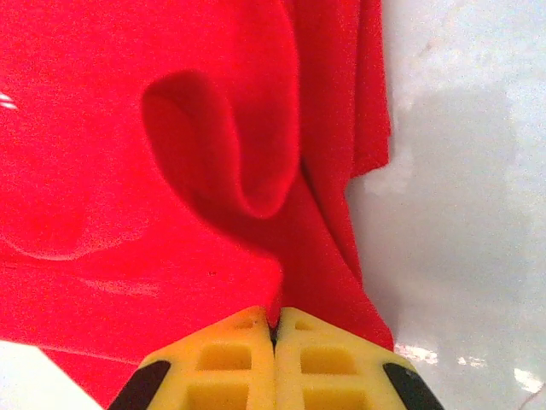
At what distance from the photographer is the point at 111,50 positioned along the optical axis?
0.122 m

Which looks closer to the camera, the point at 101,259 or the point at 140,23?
the point at 140,23

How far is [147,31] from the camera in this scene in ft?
0.375

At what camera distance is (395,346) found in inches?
4.41

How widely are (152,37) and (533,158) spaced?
122mm

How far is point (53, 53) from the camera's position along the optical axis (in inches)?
5.12

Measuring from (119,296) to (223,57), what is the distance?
11.4cm

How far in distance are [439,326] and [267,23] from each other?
10.7 cm

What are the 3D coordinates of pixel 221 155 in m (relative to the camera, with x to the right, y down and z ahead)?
(-0.017, -0.017, 0.113)

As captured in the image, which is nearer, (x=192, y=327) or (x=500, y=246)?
(x=500, y=246)

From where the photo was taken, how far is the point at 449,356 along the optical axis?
0.105 m

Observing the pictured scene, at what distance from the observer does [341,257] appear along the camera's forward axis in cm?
10.8

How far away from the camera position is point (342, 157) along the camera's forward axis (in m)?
0.101

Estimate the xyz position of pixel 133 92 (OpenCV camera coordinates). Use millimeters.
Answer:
(-51, -41, 123)

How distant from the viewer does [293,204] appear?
109 mm

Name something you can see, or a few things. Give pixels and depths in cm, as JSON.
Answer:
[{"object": "cloth", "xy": [257, 171], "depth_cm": 11.1}]

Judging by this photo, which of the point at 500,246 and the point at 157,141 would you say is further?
the point at 157,141

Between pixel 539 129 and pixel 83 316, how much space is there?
0.194 m
